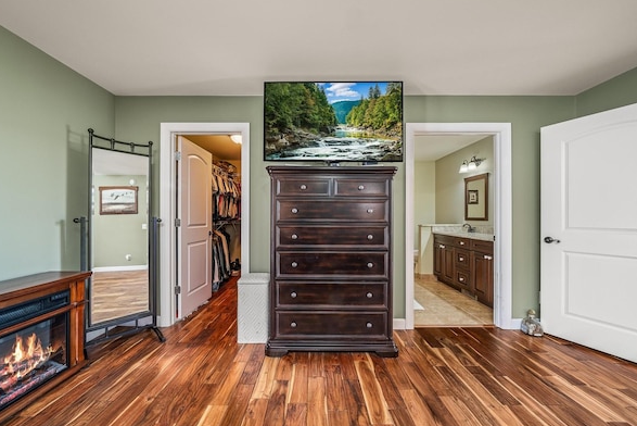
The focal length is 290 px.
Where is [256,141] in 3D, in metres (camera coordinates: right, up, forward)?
(-0.64, 0.74, 3.02)

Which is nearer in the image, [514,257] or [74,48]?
[74,48]

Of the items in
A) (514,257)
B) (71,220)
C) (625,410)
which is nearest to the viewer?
(625,410)

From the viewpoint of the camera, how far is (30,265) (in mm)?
2112

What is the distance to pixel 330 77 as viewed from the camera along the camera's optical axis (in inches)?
105

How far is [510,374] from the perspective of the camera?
2.14m

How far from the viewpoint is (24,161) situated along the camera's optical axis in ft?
6.82

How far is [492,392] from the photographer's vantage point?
6.25 feet

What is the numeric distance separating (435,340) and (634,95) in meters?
2.71

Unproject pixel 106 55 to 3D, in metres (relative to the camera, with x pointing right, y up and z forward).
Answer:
(-1.67, 1.24, 2.30)

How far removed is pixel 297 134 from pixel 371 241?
1.22 metres

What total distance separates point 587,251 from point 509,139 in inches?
48.9

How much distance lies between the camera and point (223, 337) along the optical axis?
2758 millimetres

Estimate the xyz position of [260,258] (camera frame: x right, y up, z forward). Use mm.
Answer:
(-597, -465, 3005)

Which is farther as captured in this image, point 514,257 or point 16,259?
point 514,257

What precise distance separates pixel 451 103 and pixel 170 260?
3358 millimetres

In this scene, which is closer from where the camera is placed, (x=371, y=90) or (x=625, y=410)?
(x=625, y=410)

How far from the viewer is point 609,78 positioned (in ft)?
8.86

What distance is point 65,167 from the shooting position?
2.42 m

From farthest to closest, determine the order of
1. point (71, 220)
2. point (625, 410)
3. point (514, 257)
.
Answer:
point (514, 257) → point (71, 220) → point (625, 410)

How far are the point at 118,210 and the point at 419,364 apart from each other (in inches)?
114

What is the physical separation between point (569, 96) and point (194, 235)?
14.3 feet

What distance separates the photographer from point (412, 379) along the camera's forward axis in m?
2.05
